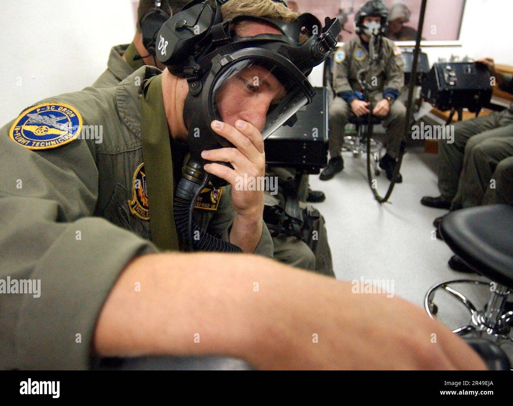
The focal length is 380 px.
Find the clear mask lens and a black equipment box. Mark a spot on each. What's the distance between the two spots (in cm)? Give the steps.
Clear mask lens: at (256, 95), depth ≈ 57.9 cm
Black equipment box: at (302, 138), depth ≈ 95.9 cm
Difference in the image plane ≈ 11.5 cm
Depth difference = 95.9 - 57.9 = 38.0 cm
Distance = √(difference in the image plane² + depth difference²) = √(11.5² + 38.0²) = 39.7 cm
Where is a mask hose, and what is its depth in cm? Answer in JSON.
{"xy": [187, 208], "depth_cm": 56.7}
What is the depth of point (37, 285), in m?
0.278
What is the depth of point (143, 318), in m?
0.275
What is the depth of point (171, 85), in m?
0.589
